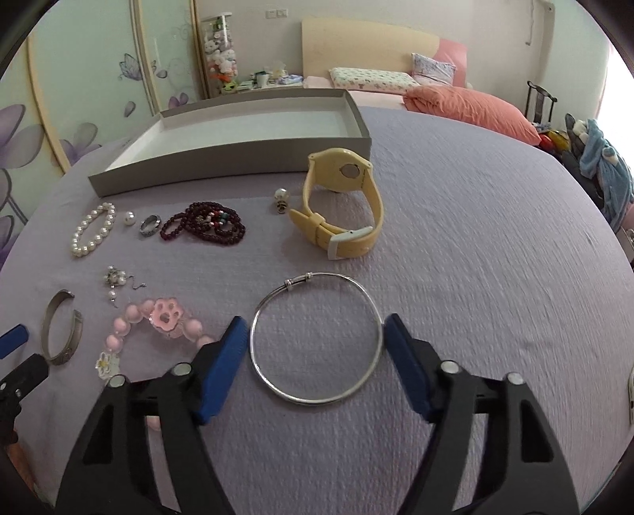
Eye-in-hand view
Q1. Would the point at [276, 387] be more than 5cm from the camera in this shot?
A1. yes

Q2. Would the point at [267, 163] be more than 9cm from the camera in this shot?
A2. yes

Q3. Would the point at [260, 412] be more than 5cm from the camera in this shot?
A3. yes

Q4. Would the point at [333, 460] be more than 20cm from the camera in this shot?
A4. no

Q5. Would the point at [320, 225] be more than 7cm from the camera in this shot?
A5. yes

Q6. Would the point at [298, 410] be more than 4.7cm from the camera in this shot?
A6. yes

